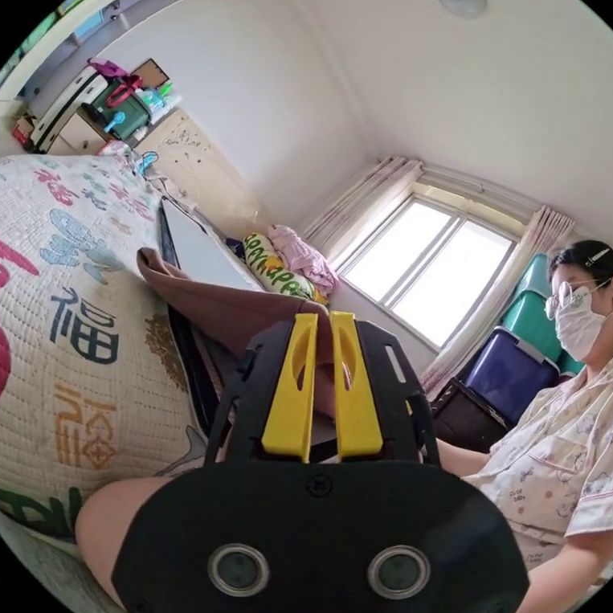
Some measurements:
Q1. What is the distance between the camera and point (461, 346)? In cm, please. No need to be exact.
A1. Somewhere near 159 centimeters.

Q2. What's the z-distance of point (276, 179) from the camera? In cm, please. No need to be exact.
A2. Estimated at 292 centimeters.

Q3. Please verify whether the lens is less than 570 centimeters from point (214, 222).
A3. yes

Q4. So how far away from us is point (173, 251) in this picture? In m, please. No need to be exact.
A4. I'd estimate 0.67 meters.

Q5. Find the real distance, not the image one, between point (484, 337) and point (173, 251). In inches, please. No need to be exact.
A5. Roughly 85 inches in a straight line.

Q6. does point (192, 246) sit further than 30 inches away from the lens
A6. yes

